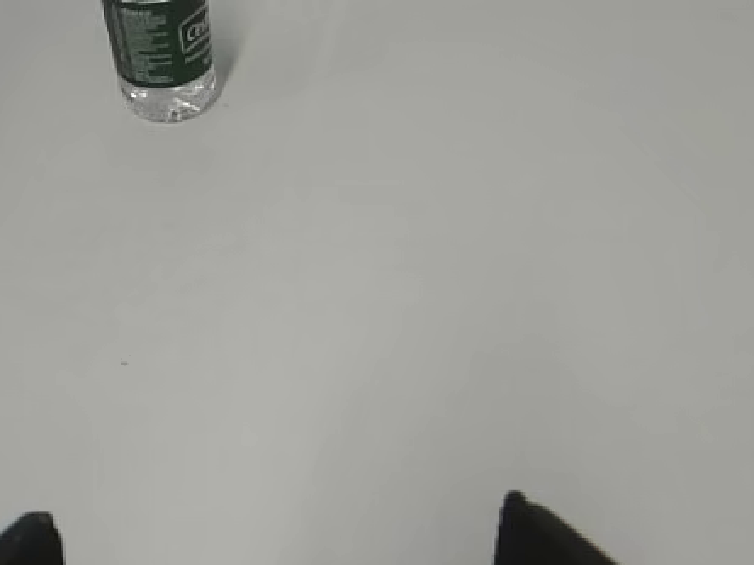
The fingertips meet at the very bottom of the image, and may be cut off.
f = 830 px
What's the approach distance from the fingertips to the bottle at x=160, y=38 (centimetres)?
It's 40.2 centimetres.
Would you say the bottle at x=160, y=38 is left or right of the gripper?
Left, no doubt.
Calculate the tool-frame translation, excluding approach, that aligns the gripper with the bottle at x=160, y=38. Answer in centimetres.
Move the gripper 5.8 centimetres to the left and 5.2 centimetres up.
